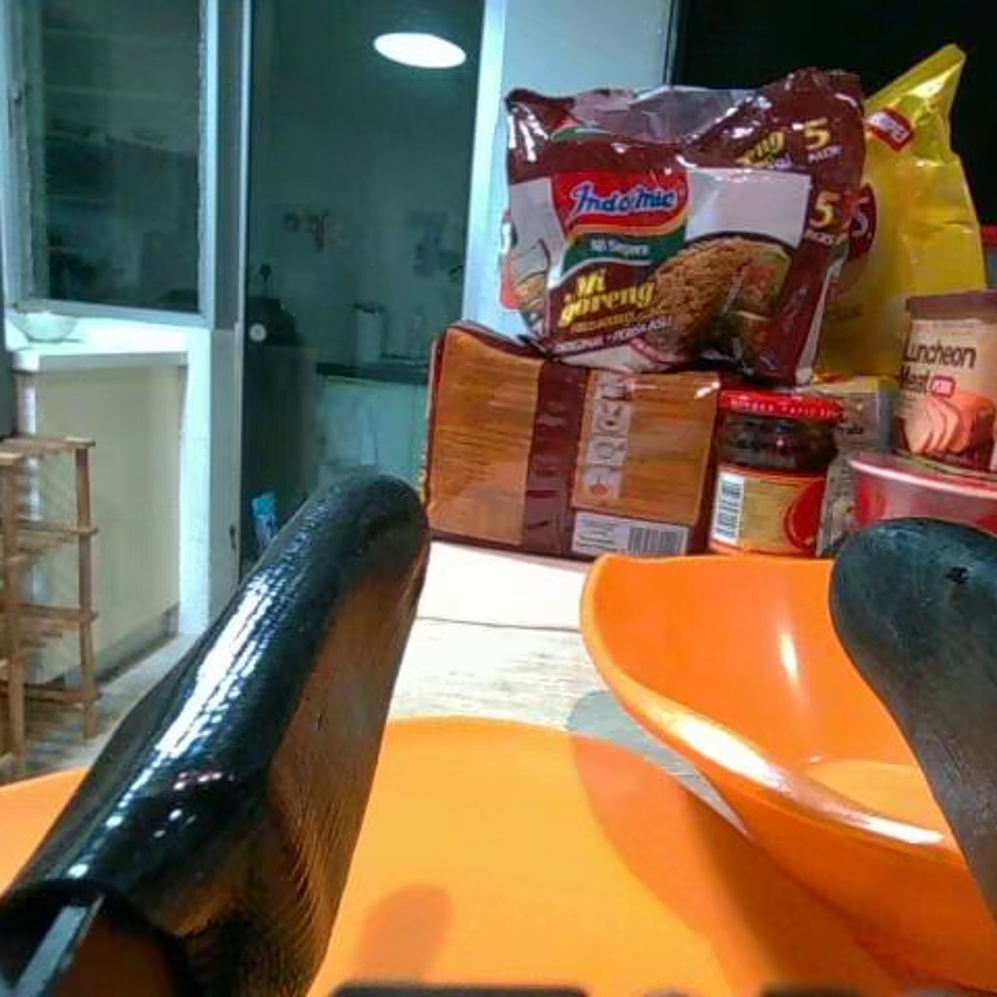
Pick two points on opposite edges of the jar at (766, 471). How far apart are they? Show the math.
Real size ~ 5.5 cm
Edge pixels: (716, 468), (826, 476)
Size in pixels = sqrt((826 - 716)**2 + (476 - 468)**2) = 110 px
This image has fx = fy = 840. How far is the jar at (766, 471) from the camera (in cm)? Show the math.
Distance from the camera = focal length * real size / size in pixels = 840 * 5.5 / 110 = 42.0 cm
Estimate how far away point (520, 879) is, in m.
0.18
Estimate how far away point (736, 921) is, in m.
0.17
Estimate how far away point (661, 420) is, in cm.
46.3
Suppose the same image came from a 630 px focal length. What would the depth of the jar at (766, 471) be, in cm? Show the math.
Distance from the camera = focal length * real size / size in pixels = 630 * 5.5 / 110 = 31.5 cm
